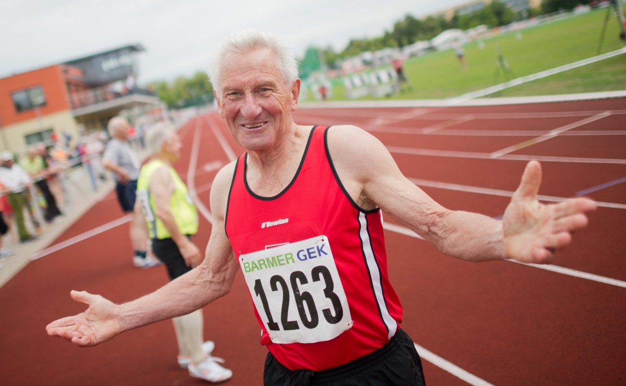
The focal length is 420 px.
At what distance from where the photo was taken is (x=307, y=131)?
6.31 ft

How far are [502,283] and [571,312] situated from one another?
2.66 feet

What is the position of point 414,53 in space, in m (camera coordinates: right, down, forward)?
(15.04, -20.64, 61.53)

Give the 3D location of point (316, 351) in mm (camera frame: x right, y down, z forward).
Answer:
(16, 674, 1768)

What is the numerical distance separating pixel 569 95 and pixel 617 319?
12289 mm

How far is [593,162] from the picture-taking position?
25.8ft

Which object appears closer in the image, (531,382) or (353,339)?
(353,339)

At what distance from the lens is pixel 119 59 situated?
47094 mm

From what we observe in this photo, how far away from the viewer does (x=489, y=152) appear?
1019 cm

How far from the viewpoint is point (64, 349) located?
532 cm

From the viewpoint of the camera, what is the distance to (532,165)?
1235 millimetres

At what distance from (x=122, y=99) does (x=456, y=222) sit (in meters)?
43.1

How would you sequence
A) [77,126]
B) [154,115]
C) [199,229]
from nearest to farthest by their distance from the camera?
[199,229] < [77,126] < [154,115]

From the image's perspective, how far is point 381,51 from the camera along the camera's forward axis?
68375mm

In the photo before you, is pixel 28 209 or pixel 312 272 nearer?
pixel 312 272

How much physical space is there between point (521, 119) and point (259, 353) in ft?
38.0

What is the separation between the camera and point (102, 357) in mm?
4926

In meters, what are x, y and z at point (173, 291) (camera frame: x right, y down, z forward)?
(-0.72, 0.51, 2.16)

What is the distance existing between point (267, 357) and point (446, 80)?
25.9 metres

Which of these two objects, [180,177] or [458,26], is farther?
[458,26]

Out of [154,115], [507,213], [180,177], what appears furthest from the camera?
[154,115]

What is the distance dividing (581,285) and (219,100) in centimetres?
420

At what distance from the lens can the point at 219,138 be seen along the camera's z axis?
28.9 meters
